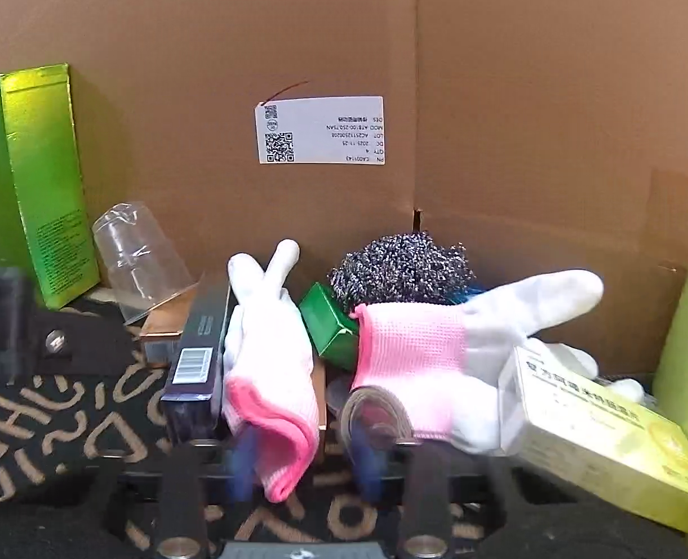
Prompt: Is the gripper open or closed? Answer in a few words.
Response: It is open

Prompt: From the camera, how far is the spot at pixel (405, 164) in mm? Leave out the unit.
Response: 233

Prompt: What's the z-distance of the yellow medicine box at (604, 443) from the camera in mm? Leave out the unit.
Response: 130

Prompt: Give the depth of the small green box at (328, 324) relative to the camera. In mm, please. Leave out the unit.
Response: 215

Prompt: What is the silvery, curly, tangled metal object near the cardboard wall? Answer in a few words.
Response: A steel wool scourer

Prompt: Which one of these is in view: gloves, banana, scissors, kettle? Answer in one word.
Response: Gloves

